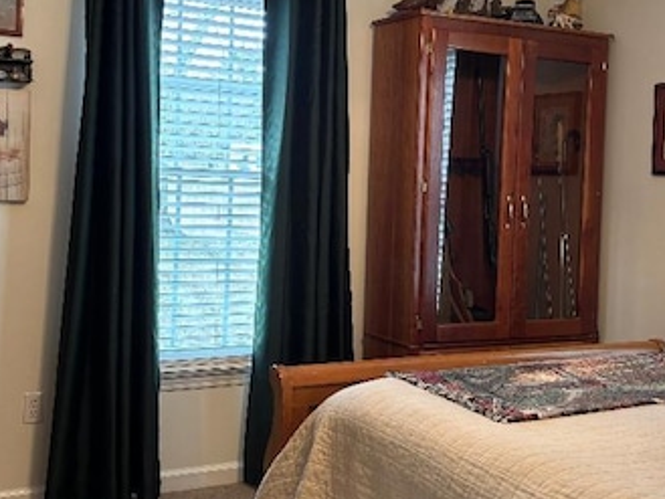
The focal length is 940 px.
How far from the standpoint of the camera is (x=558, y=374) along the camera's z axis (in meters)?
2.65

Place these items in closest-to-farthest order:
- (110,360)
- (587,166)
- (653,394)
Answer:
(653,394), (110,360), (587,166)

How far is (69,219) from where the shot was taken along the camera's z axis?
139 inches

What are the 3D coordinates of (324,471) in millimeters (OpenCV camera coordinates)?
(-21, 566, 2437)

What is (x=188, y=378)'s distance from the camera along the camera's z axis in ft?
12.6

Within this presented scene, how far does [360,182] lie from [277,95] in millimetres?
574

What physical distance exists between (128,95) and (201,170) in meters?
0.51

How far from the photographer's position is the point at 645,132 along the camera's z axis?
13.7 feet

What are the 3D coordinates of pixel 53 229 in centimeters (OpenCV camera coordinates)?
(-105, -8, 353)

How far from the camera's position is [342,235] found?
12.9 ft

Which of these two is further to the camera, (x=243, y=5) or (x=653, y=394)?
(x=243, y=5)

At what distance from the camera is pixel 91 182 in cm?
339

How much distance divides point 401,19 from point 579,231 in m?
1.25

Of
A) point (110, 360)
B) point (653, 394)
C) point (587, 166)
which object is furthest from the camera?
point (587, 166)

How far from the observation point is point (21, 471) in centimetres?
356

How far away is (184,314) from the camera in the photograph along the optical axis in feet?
12.6

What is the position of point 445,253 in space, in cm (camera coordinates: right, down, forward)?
(47, 1, 393)

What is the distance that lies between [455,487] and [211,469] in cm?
210

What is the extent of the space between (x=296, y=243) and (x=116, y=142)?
2.86 ft

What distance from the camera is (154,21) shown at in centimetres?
353

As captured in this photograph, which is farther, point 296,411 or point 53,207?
point 53,207

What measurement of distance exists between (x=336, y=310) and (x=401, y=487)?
180 centimetres
